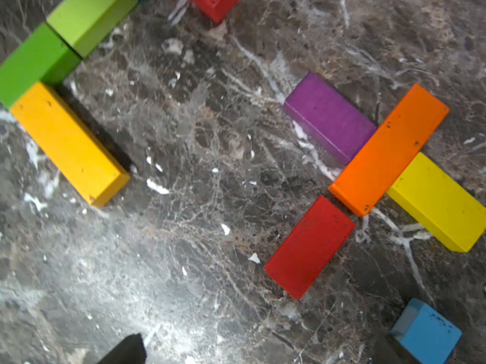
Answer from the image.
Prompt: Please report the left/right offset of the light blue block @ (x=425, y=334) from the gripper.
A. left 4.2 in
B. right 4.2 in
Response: B.

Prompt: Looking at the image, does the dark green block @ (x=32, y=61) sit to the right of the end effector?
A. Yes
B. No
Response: B.

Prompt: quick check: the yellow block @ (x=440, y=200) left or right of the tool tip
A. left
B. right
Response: B.

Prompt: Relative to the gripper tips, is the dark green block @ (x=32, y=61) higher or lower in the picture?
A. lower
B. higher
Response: B.

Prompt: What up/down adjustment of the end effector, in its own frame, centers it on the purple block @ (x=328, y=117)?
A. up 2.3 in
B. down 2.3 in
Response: A.

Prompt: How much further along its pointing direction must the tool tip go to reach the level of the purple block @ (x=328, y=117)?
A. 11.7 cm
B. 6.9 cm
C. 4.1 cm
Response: A.

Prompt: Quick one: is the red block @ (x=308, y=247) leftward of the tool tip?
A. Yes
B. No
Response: B.

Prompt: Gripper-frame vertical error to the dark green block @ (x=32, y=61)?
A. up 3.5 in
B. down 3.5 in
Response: A.

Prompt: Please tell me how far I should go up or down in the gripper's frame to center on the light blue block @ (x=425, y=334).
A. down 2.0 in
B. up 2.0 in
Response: A.

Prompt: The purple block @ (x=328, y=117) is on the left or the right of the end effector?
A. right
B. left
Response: A.

